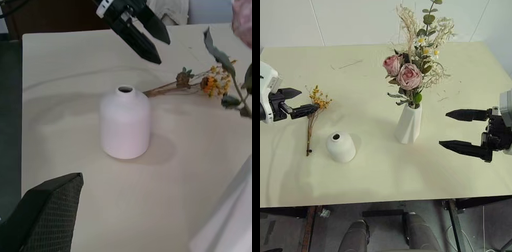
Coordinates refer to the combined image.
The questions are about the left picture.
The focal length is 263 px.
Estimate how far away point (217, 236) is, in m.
0.250
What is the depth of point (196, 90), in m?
0.541
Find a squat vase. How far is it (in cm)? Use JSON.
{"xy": [123, 123], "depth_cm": 34.8}
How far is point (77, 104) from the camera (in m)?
0.490
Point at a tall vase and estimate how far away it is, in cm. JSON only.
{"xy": [239, 243], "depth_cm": 23.0}
